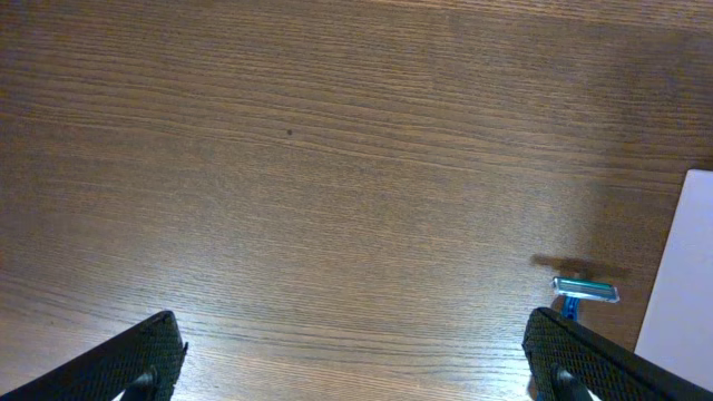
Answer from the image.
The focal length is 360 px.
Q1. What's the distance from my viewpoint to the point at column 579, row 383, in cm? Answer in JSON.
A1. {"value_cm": 7.6}

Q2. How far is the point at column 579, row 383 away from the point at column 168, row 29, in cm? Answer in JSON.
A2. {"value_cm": 30.4}

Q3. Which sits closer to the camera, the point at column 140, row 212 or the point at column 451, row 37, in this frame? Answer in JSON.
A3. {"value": "point at column 451, row 37"}

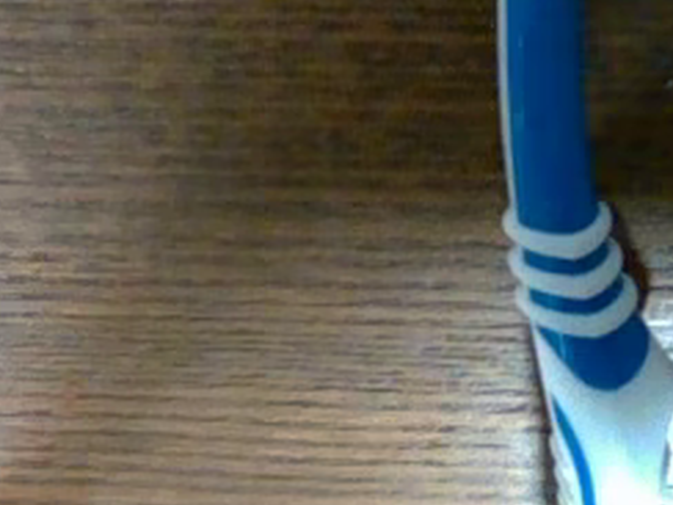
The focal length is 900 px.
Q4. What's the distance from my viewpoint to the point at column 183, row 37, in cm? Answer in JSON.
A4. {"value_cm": 7.4}

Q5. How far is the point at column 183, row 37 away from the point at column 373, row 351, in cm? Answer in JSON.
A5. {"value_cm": 3.4}

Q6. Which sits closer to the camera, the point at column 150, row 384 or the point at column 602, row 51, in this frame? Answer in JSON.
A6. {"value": "point at column 602, row 51"}

